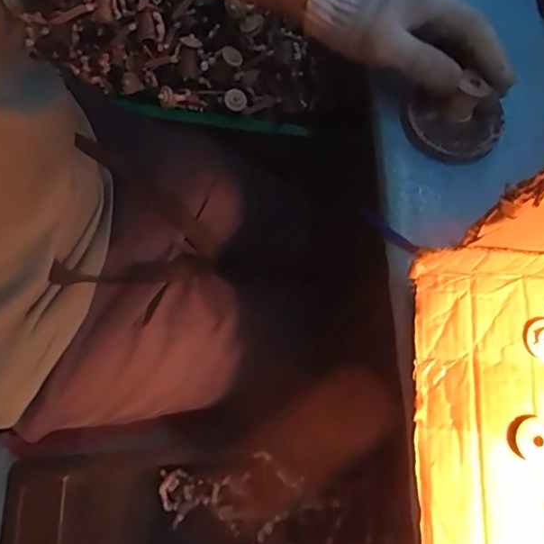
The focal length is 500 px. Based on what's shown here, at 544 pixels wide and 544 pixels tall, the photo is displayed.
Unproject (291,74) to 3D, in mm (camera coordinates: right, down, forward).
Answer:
(25, -243, 604)

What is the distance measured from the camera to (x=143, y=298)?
48.4 centimetres

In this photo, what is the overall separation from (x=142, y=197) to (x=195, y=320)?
13.2 centimetres

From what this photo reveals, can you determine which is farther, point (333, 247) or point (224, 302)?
point (333, 247)

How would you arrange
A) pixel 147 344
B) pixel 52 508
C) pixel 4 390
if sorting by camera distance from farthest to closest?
1. pixel 52 508
2. pixel 147 344
3. pixel 4 390

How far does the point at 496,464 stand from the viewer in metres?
0.32

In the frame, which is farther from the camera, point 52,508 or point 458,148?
point 52,508

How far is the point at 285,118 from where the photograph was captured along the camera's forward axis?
635 millimetres

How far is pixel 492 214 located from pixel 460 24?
15.8 cm

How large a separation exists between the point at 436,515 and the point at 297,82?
1.610 ft

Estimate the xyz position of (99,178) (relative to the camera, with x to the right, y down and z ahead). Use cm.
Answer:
(-15.6, -8.7, 47.2)

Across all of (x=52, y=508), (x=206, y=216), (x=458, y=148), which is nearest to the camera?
(x=458, y=148)

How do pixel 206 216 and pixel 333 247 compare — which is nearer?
pixel 206 216

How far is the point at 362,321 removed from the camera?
0.64 meters

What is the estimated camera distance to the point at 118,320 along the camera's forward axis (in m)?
0.47

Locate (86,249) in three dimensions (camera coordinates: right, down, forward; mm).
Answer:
(-157, -21, 446)

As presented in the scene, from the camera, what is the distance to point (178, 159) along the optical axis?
0.55m

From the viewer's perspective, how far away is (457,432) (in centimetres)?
32.8

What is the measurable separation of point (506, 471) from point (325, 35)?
13.52 inches

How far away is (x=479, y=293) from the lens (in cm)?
34.3

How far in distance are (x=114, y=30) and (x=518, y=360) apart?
586mm

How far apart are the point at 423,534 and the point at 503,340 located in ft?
0.44

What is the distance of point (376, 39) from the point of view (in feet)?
1.19
